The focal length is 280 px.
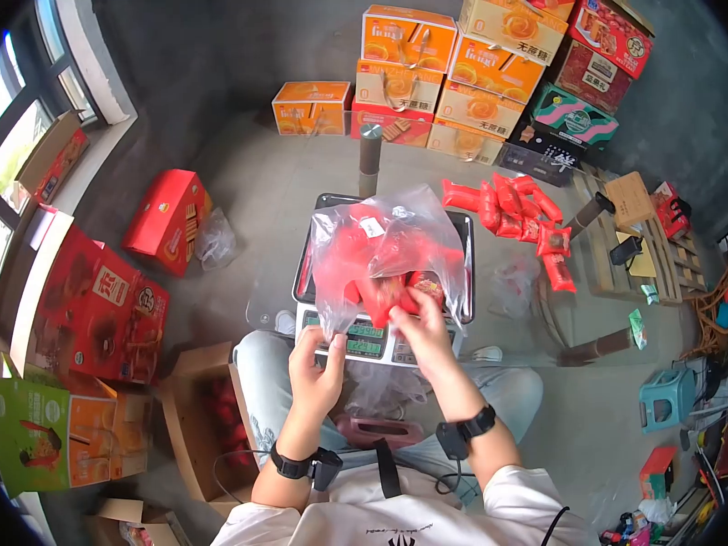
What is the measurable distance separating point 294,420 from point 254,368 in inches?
9.16

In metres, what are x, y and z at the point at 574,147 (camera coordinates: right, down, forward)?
(1.150, -0.680, 1.094)

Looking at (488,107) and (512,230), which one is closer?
(512,230)

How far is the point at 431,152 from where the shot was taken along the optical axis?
1445mm

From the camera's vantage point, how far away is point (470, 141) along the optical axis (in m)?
1.295

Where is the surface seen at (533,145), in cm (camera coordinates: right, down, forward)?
(93.2, -69.8, 121.6)

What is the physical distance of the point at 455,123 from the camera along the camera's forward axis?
121.4 cm

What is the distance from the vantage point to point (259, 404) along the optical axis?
483 mm

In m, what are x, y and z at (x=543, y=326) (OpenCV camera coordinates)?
(0.785, 0.241, 1.032)

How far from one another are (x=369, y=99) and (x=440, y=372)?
1.303 m

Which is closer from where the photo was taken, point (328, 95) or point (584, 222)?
point (584, 222)

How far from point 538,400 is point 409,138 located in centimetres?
136.2

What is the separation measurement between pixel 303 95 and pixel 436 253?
4.278 feet

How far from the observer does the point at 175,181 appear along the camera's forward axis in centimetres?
96.0

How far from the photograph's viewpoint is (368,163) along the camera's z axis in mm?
955

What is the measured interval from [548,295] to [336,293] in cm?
118.0

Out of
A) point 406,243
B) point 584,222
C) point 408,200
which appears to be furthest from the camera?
point 584,222

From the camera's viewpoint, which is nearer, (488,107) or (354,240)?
(354,240)

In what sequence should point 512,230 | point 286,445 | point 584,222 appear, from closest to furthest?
point 286,445 → point 512,230 → point 584,222

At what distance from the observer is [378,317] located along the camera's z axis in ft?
1.324

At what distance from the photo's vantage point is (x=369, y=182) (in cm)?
110.1

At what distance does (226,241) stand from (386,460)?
102.4cm

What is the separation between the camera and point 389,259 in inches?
16.00
